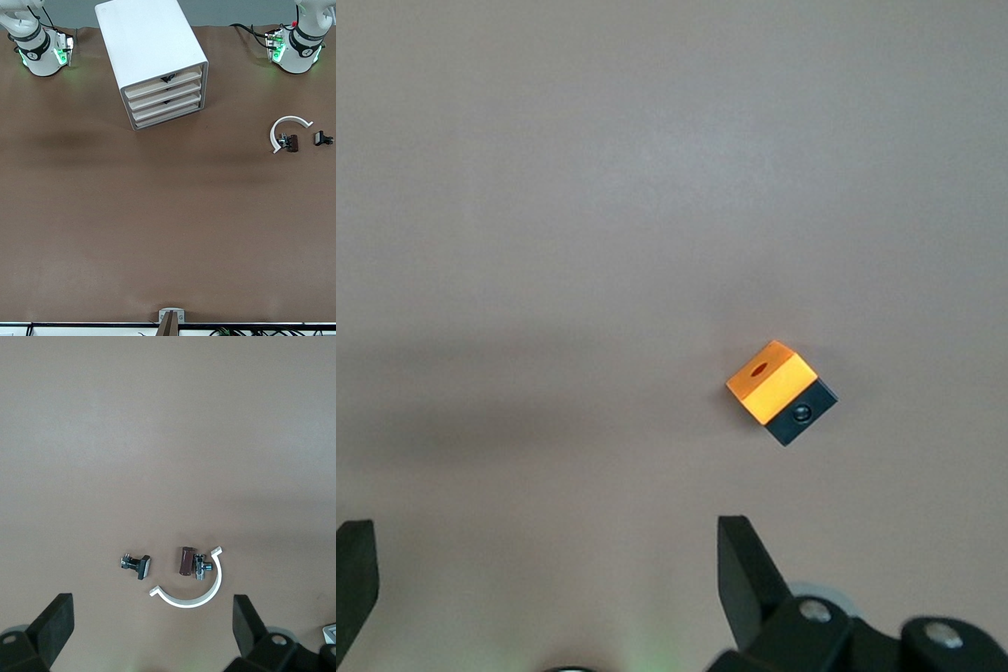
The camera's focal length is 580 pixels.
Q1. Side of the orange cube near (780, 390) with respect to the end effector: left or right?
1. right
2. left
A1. 1.

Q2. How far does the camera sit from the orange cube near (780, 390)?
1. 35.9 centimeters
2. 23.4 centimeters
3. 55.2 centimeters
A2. 3.

